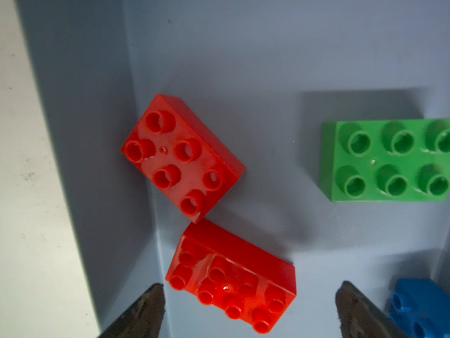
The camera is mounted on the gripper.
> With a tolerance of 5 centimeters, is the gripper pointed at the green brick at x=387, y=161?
Nope
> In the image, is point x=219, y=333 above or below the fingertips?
Below
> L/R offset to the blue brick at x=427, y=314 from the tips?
Right 8.6 centimeters
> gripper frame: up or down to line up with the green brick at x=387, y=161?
Up
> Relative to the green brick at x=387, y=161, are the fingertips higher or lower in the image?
Lower
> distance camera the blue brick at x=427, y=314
10.0 centimeters
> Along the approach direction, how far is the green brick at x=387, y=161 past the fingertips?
1.4 centimeters
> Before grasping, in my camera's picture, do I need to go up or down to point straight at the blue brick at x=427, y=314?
Down
